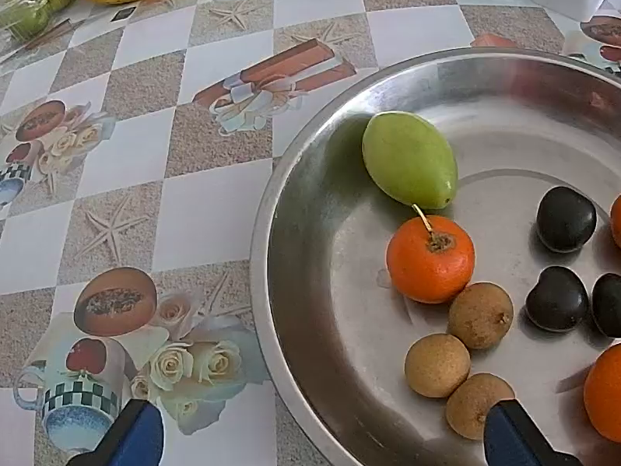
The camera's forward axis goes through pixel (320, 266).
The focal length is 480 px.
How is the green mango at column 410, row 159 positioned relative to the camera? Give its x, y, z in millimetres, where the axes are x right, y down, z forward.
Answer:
39, -51, 197
